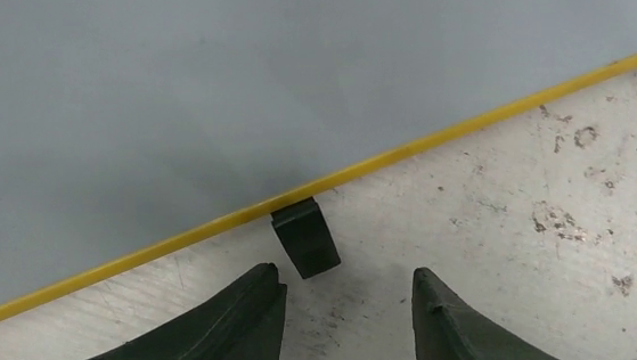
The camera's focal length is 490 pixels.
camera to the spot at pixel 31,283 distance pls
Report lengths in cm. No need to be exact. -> About 15 centimeters
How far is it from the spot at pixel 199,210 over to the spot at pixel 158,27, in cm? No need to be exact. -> About 6 centimeters
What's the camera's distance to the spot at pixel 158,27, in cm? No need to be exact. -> About 16 centimeters
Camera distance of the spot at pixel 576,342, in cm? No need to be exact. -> About 17 centimeters
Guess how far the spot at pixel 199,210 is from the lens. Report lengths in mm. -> About 155 millimeters
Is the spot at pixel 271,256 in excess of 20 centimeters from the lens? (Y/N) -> N
